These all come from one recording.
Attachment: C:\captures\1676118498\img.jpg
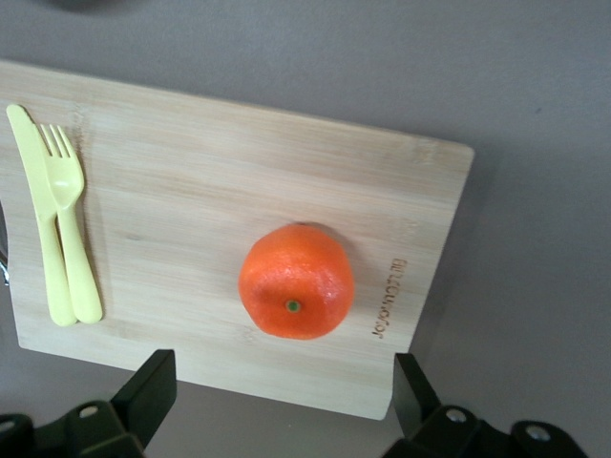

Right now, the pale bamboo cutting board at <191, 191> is 14.8 cm from the gripper tips.
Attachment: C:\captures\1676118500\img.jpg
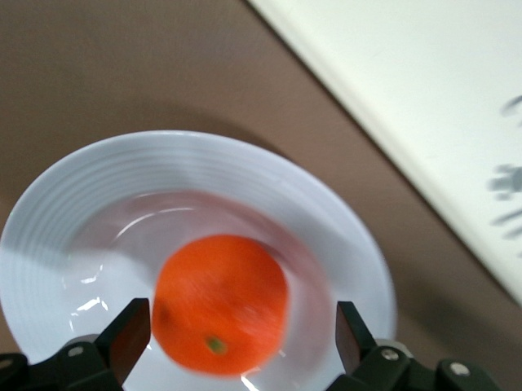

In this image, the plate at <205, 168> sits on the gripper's left.
